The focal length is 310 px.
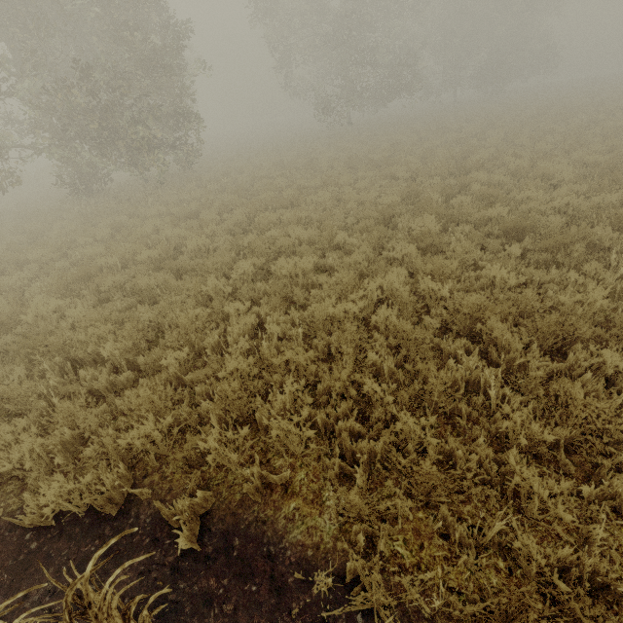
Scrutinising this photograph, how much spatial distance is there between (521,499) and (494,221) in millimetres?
6683

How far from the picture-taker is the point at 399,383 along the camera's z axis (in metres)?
4.11

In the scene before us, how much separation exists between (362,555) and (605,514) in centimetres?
220

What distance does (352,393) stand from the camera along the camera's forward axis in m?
3.66

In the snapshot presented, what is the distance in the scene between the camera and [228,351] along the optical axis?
5.43m

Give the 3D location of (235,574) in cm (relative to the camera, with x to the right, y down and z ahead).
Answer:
(-69, 238, 281)

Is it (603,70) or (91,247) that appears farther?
(603,70)

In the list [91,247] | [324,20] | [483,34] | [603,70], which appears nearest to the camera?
[91,247]

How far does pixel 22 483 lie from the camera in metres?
3.85

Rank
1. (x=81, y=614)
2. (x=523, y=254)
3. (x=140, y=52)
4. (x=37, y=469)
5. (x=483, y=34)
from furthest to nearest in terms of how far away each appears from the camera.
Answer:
(x=483, y=34) → (x=140, y=52) → (x=523, y=254) → (x=37, y=469) → (x=81, y=614)

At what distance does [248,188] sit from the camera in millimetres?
15461

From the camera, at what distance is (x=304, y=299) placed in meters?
6.34

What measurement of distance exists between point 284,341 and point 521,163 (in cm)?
1109

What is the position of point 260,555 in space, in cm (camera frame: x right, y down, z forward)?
(-48, 228, 291)

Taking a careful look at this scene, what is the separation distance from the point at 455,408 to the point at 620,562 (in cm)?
170

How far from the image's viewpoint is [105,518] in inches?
133

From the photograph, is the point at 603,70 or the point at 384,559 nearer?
the point at 384,559

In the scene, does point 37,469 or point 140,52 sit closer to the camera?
point 37,469

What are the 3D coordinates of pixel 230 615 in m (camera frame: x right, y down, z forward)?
(-0.68, 2.53, 2.59)

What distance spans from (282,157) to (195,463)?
2122 centimetres

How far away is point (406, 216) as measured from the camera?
920cm

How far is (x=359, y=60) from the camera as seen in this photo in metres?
24.3
